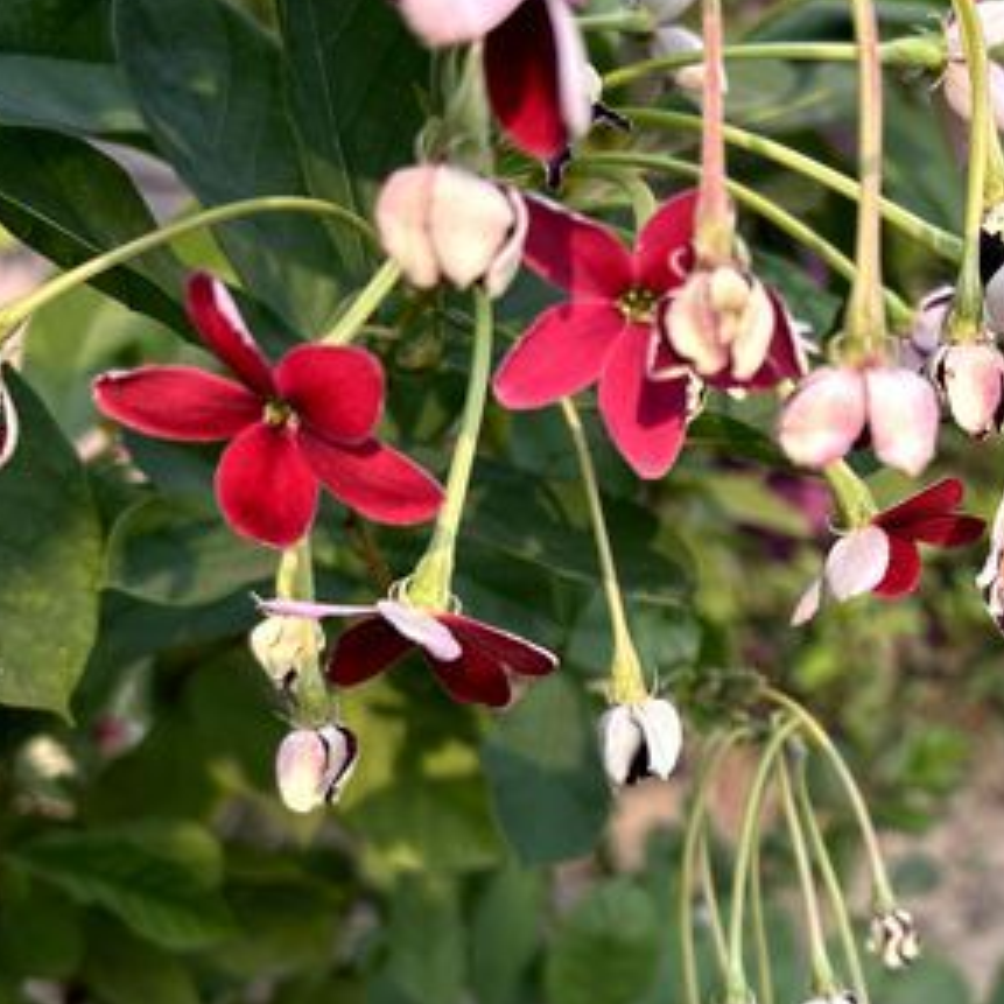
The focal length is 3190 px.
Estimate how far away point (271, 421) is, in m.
0.337
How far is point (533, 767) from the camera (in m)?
0.464
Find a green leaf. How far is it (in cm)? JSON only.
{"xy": [229, 134], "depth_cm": 39.7}
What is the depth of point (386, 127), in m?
0.399
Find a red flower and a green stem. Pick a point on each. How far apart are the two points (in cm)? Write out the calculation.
Red flower: at (274, 425), depth ≈ 33.7 cm
Green stem: at (141, 246), depth ≈ 34.3 cm
Gap across the image ≈ 2.5 cm
Depth gap = 34.3 - 33.7 = 0.6 cm
Straight-line distance = sqrt(gap across the image^2 + depth gap^2) = sqrt(2.5^2 + 0.6^2) = 2.6 cm
